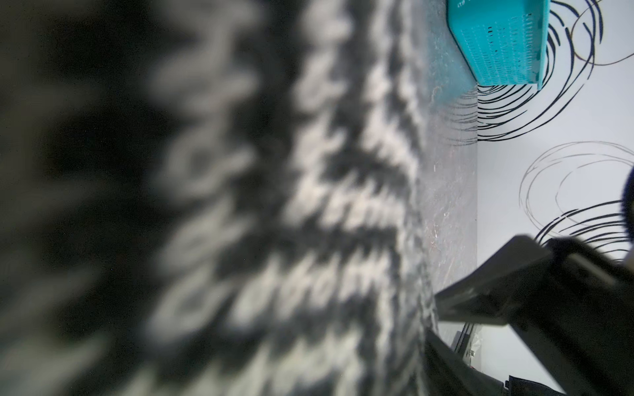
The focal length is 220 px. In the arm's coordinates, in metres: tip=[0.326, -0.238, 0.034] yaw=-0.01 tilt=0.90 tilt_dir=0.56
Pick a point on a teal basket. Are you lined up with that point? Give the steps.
Teal basket: at (498, 29)
Going straight down, the gripper lands at: (275, 302)
Error right in the picture ≈ 0.327 m
Error up in the picture ≈ 0.261 m
Picture right, in the arm's axes = (cos(yaw), sin(yaw)) = (cos(-0.01), sin(-0.01)) = (1.000, -0.010)
Picture up, in the arm's axes = (-sin(yaw), cos(yaw)) = (0.010, 1.000)
Move = error right × picture right + error up × picture up = 0.327 × (1.000, -0.010) + 0.261 × (0.010, 1.000) = (0.330, 0.258) m
New position = tip + move = (0.326, -0.238) + (0.330, 0.258) = (0.656, 0.020) m
Distance to move = √(0.330² + 0.258²) = 0.419 m
Lined up (within 0.02 m)? 0.419 ≥ 0.02, so no
